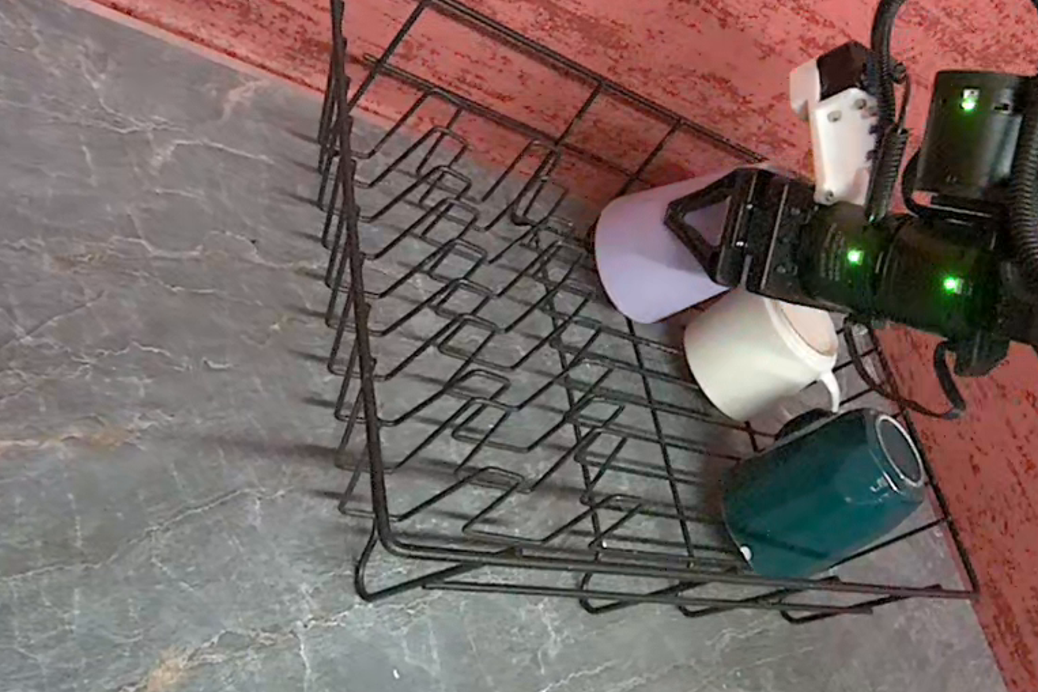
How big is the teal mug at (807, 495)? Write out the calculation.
True size ≈ 13.1 cm
Edge pixels: (732, 538), (912, 436)
Size in pixels = √((912 - 732)² + (538 - 436)²) = 207 px
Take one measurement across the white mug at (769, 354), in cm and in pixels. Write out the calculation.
True size ≈ 10.7 cm
Edge pixels: (686, 358), (836, 351)
Size in pixels = √((836 - 686)² + (358 - 351)²) = 150 px
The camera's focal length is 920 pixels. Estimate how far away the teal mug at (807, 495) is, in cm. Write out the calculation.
Distance from the camera = focal length · true size / size in pixels = 920 · 13.1 / 207 = 58.2 cm
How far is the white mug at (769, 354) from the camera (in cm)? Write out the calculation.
Distance from the camera = focal length · true size / size in pixels = 920 · 10.7 / 150 = 65.6 cm
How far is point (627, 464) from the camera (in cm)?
57.8
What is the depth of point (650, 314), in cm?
67.1
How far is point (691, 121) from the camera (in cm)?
72.6
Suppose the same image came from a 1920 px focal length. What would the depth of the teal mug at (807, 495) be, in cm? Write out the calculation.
Distance from the camera = focal length · true size / size in pixels = 1920 · 13.1 / 207 = 121.5 cm
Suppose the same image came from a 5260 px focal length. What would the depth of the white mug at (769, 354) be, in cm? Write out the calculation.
Distance from the camera = focal length · true size / size in pixels = 5260 · 10.7 / 150 = 375.2 cm
